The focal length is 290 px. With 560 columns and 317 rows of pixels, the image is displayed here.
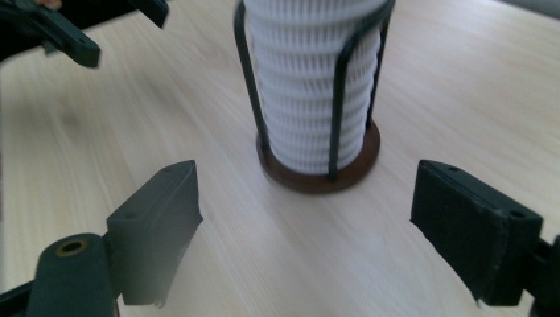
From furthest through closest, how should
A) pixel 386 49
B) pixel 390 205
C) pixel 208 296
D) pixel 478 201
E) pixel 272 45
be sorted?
pixel 386 49
pixel 390 205
pixel 208 296
pixel 272 45
pixel 478 201

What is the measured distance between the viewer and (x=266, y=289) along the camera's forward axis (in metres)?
0.190

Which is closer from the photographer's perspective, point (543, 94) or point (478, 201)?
point (478, 201)

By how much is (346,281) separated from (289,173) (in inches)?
3.46

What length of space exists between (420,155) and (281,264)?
5.76 inches

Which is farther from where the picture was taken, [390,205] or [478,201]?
[390,205]

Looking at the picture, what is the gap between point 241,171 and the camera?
24.9 cm

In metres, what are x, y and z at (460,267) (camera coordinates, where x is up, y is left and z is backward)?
(-0.030, -0.050, -0.078)

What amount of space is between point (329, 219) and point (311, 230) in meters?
0.016

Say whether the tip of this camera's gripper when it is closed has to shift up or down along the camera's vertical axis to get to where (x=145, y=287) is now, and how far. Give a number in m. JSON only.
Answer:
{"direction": "down", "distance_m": 0.022}

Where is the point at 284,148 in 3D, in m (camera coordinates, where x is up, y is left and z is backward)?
(0.008, -0.004, -0.215)

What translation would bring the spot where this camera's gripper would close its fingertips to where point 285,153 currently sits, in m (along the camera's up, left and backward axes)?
(0.012, 0.003, -0.105)

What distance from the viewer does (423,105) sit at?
27.5cm

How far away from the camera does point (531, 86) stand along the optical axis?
276 mm

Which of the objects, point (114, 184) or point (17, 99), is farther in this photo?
point (17, 99)

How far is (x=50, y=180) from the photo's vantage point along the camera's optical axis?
26.5 cm

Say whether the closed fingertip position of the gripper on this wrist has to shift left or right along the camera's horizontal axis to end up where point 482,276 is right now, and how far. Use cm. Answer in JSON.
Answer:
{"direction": "right", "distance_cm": 4.2}

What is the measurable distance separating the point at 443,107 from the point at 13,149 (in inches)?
17.03

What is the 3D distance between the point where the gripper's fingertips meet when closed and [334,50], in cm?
7.2

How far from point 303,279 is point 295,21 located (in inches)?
6.13

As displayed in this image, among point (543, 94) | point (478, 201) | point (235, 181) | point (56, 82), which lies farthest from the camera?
point (56, 82)

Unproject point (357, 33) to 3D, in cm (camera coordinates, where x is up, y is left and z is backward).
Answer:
(5.9, -3.7, -13.4)

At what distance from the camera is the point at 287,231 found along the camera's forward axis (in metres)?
0.212

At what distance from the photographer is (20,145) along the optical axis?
0.297 m

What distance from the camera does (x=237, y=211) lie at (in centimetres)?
22.6

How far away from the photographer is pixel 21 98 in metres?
0.350

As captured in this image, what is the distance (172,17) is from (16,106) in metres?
0.233
